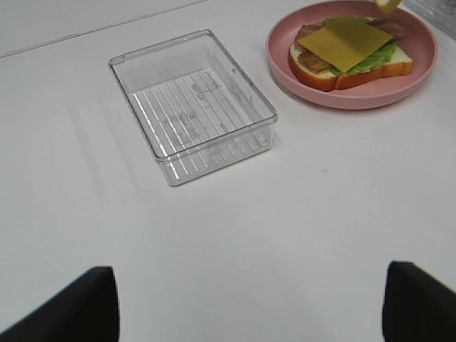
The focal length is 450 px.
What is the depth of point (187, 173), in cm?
47.0
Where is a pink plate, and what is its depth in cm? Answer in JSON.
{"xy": [384, 90], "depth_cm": 54.5}
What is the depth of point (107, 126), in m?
0.538
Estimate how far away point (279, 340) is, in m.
0.361
